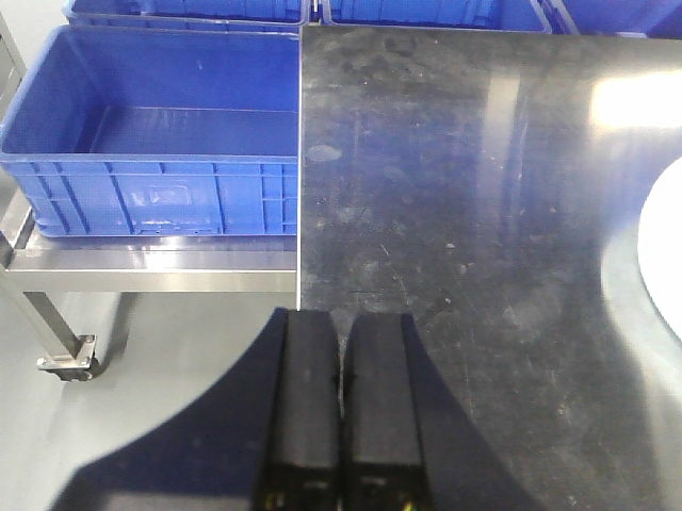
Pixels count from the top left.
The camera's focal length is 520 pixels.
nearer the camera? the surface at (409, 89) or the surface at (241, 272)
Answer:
surface at (409, 89)
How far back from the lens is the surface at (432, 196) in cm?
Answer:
35.7
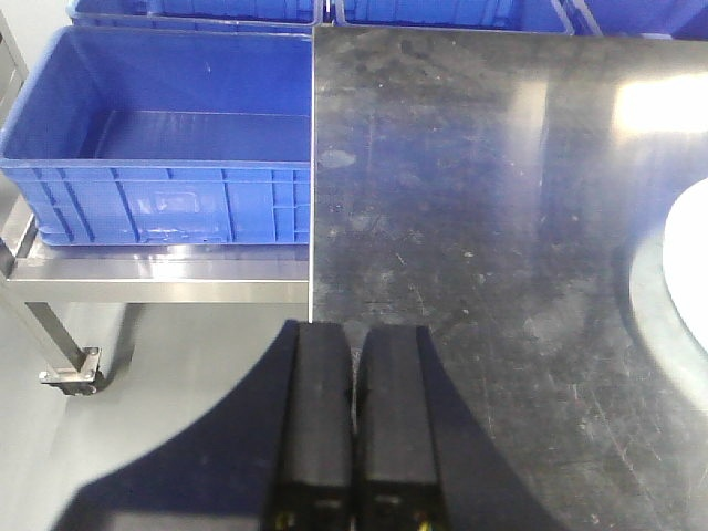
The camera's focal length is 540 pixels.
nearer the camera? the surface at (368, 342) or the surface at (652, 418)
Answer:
surface at (368, 342)
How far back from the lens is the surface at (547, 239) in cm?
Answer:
34.3
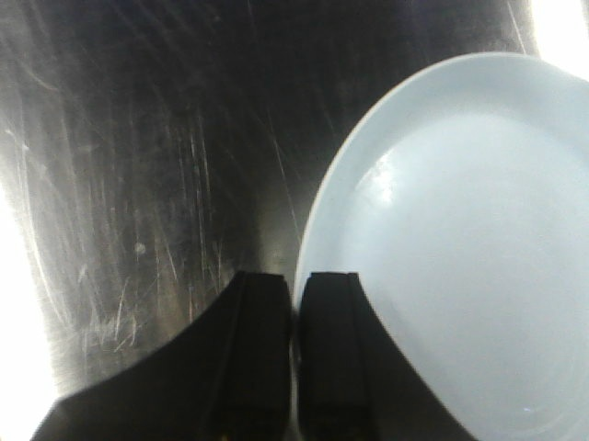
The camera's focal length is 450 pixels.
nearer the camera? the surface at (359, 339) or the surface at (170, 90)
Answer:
surface at (359, 339)
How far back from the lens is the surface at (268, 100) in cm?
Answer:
20.3
